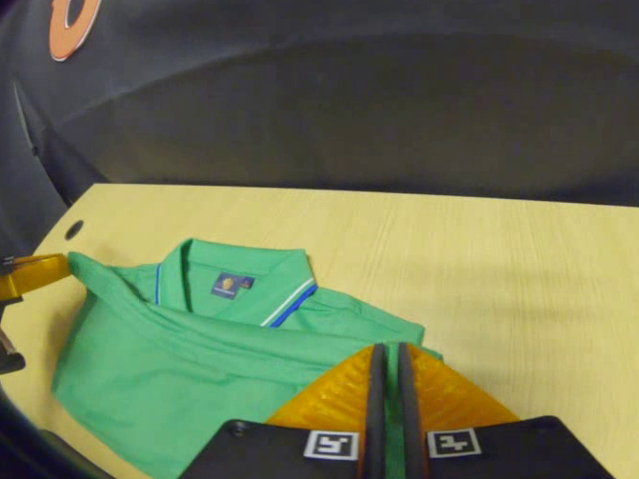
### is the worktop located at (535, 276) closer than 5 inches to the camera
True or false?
false

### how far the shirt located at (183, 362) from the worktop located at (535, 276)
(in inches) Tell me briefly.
11.6 inches

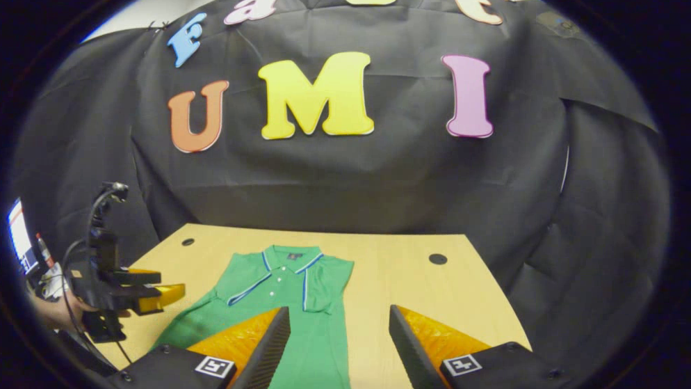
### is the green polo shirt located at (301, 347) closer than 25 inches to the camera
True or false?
true

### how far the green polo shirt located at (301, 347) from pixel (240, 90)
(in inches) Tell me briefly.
32.5 inches

